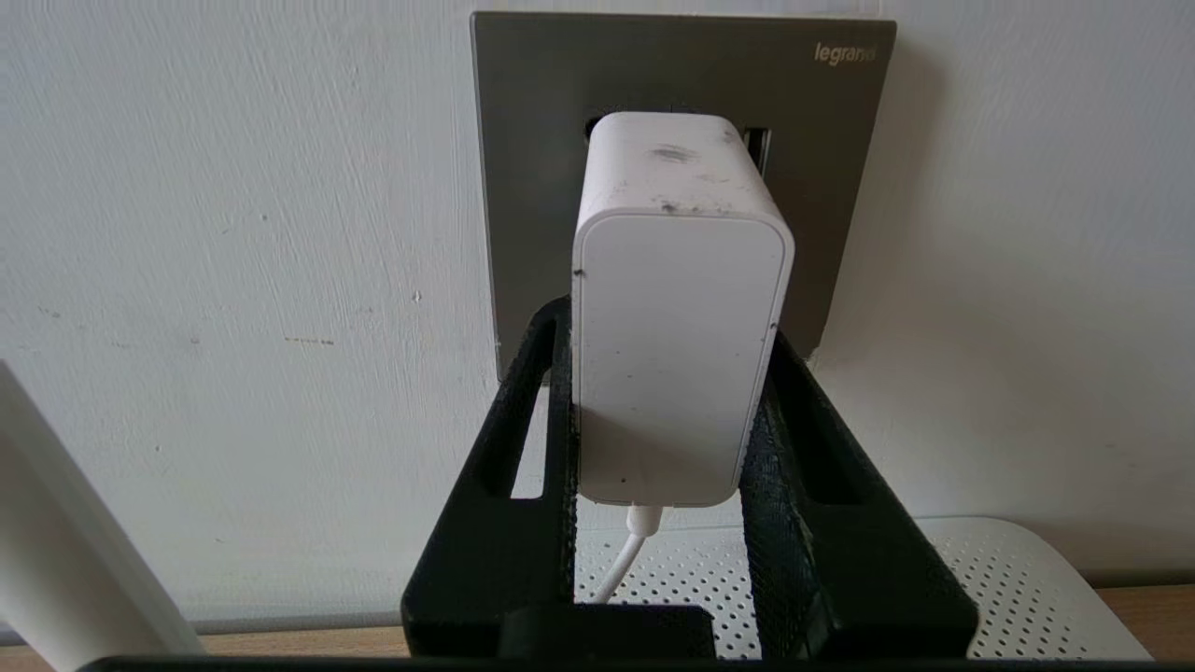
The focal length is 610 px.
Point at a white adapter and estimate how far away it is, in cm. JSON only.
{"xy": [682, 244], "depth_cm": 8.2}
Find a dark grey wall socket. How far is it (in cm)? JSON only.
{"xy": [773, 73], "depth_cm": 12.8}
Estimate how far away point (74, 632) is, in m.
0.06
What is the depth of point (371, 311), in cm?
16.2
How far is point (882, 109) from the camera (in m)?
0.14
